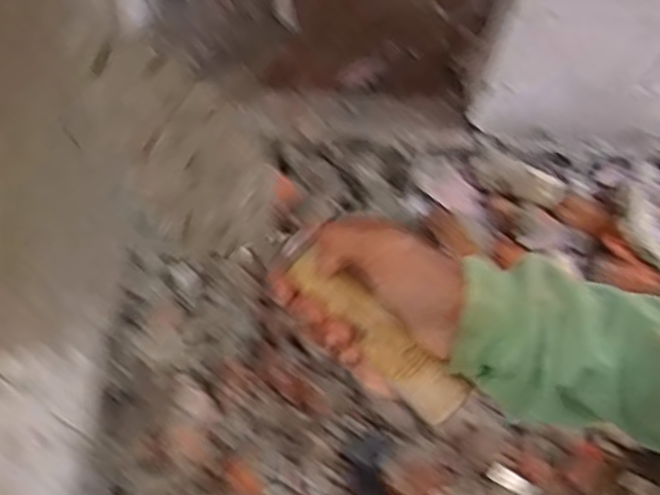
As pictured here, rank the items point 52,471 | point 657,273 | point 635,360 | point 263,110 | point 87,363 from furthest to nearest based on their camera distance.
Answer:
1. point 263,110
2. point 657,273
3. point 87,363
4. point 52,471
5. point 635,360

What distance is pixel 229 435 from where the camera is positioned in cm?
145.0

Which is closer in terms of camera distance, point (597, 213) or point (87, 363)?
point (87, 363)

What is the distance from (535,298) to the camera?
412 mm

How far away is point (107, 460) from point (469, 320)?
1.24 meters

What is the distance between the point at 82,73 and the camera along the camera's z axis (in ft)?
4.34

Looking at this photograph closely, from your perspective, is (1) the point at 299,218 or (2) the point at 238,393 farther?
(1) the point at 299,218

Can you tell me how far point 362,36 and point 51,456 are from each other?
4.172ft

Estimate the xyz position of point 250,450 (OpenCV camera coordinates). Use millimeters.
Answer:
(-148, 379, 1449)

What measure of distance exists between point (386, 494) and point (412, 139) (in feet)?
2.51

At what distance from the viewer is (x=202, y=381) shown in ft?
4.88

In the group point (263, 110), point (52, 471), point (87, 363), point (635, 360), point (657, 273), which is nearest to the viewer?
point (635, 360)

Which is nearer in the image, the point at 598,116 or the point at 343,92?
the point at 598,116

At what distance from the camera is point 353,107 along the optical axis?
1.77 meters

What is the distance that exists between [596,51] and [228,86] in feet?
2.55

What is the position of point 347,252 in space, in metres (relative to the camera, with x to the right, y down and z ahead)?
(0.009, 0.002, 0.418)

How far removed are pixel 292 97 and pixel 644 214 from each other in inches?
31.43

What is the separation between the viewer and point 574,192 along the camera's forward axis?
1.73 meters

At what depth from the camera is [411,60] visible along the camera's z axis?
6.032 feet

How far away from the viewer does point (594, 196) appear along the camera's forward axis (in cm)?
171.8

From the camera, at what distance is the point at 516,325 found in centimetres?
41.3

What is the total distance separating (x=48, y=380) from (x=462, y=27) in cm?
129.2

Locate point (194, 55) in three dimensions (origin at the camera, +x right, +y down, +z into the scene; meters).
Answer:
(-0.330, -0.466, 1.883)
